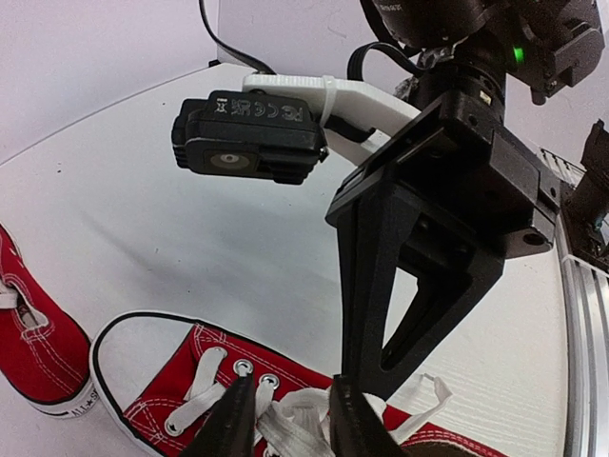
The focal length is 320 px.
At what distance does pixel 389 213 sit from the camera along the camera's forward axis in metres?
0.105

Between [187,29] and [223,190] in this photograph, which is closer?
[223,190]

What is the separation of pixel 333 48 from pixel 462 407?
63.4 centimetres

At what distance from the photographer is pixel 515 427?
165 mm

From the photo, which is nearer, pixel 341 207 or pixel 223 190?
pixel 341 207

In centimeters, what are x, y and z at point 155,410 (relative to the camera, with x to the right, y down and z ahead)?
(-6.6, 8.8, 12.5)

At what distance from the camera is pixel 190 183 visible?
0.331 meters

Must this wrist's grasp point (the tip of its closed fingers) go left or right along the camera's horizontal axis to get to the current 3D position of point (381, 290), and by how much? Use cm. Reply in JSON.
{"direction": "right", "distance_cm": 2.9}

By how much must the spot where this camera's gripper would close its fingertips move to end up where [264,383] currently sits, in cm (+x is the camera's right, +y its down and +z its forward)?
(-1.6, 2.6, 5.0)

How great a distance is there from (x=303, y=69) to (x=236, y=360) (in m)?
0.638

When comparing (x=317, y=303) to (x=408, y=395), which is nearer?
(x=408, y=395)

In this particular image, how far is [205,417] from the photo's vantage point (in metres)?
0.126

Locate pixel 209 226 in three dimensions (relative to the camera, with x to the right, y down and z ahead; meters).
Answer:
(-0.078, 0.003, 0.287)

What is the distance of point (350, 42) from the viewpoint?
1.851ft

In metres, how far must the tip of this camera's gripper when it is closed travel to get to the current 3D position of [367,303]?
0.037

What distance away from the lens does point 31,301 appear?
0.136 metres

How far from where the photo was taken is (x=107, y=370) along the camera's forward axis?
0.135m

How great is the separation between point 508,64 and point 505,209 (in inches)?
4.41

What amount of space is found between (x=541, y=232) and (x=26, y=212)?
422 millimetres

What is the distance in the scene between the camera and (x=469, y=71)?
12.9 centimetres

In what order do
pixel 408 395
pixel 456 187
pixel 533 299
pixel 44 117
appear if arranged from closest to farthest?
1. pixel 456 187
2. pixel 408 395
3. pixel 533 299
4. pixel 44 117

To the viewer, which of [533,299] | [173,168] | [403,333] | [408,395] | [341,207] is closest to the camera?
[403,333]

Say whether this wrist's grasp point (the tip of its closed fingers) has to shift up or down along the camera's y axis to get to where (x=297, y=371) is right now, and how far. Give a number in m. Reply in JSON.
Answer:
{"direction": "down", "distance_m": 0.024}

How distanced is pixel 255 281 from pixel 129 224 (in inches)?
5.31

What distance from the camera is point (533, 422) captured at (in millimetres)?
166

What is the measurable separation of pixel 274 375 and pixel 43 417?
0.161 m

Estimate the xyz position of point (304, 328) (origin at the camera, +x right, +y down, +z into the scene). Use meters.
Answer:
(0.005, 0.075, 0.221)
